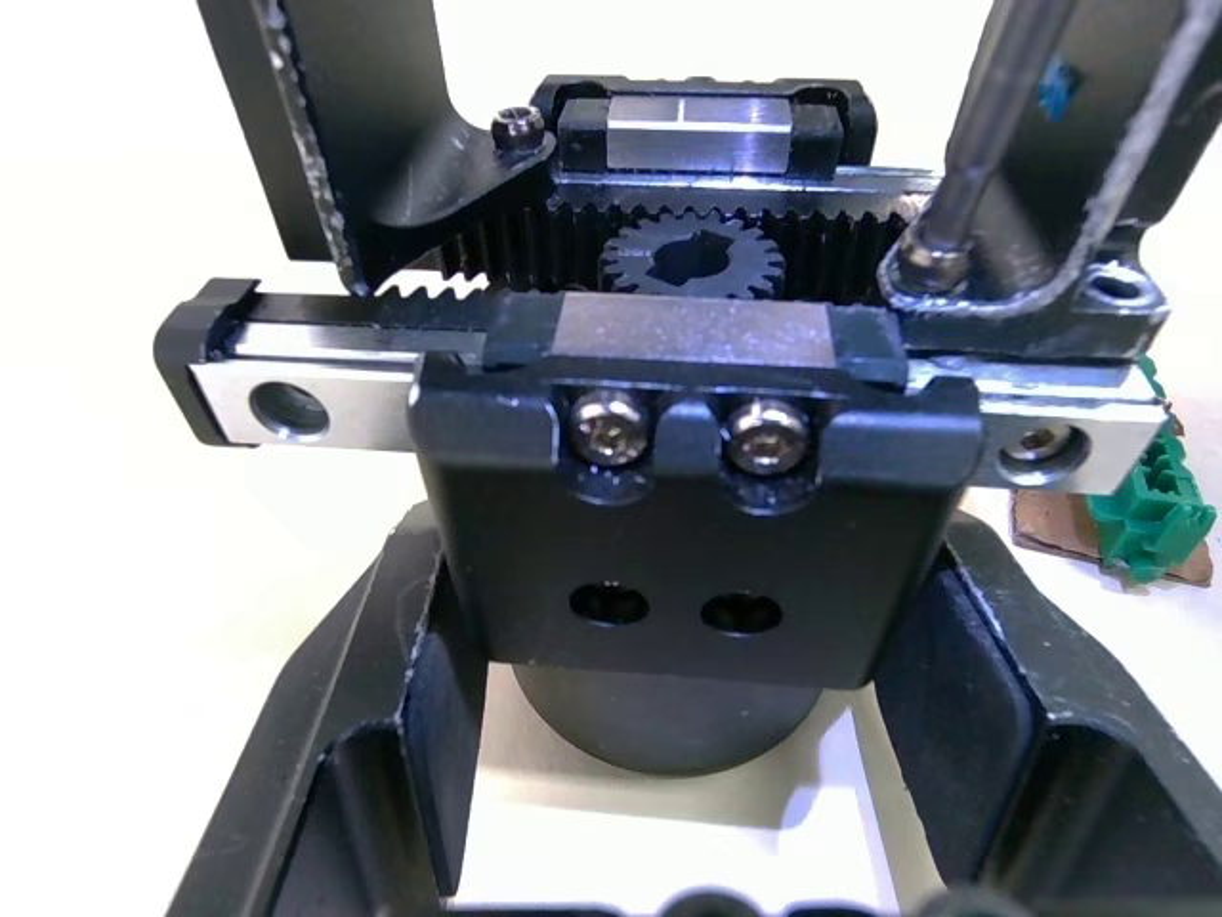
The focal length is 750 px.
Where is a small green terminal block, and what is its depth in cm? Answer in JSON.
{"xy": [1152, 524], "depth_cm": 11.0}
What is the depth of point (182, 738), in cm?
10.3
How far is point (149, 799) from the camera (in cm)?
9.8
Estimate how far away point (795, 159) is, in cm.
7.7
